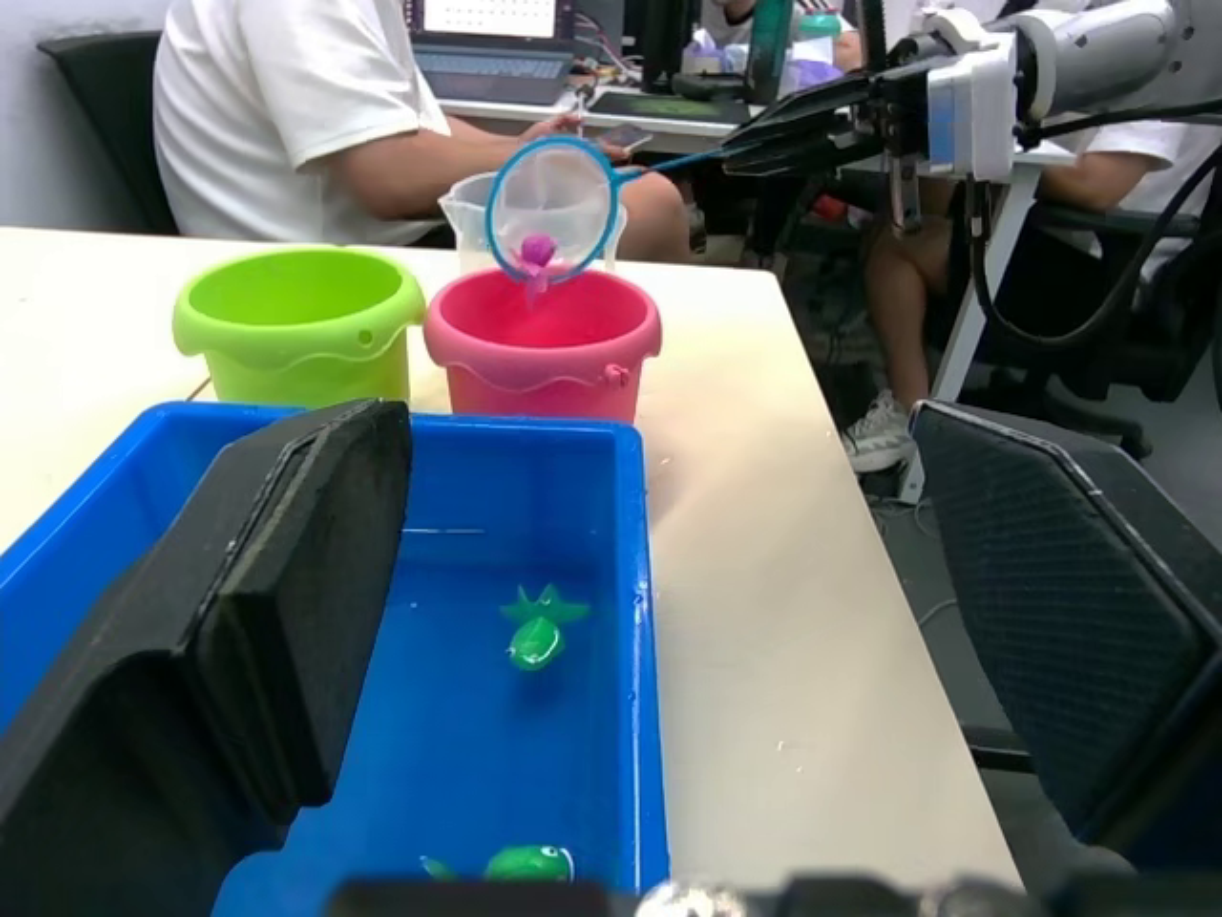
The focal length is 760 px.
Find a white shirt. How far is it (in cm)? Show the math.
Location: (270, 86)
Edge pixels: (155, 122), (445, 122)
Apparent size = 445 - 155 = 290 px
Actual size ≈ 33.3 cm
Distance = focal length * actual size / apparent size = 760 * 33.3 / 290 = 87.3 cm
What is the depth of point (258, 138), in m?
0.865
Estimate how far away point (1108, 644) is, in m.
0.064
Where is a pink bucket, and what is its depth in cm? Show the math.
Location: (562, 354)
Edge pixels: (423, 336), (660, 350)
Apparent size = sqrt((660 - 423)^2 + (350 - 336)^2) = 237 px
Actual size ≈ 10.9 cm
Distance = focal length * actual size / apparent size = 760 * 10.9 / 237 = 35.0 cm
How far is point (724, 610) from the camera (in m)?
0.335
